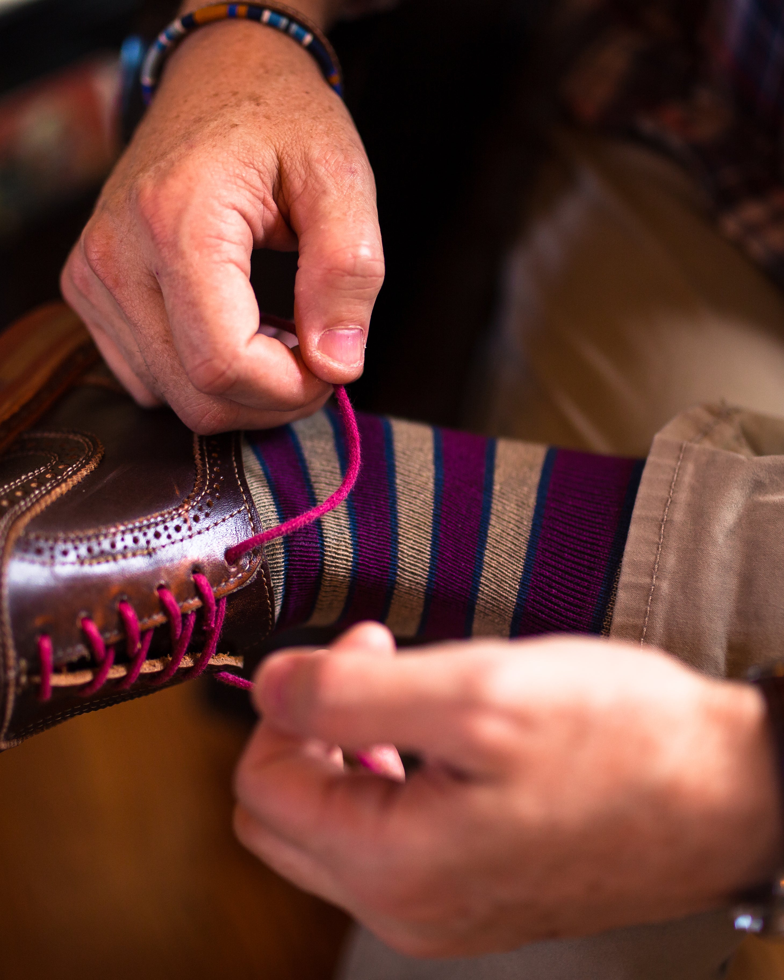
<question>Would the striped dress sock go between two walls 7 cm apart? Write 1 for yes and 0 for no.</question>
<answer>0</answer>
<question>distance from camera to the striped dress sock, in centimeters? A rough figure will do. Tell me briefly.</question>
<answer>The camera is separated from the striped dress sock by 45 cm.</answer>
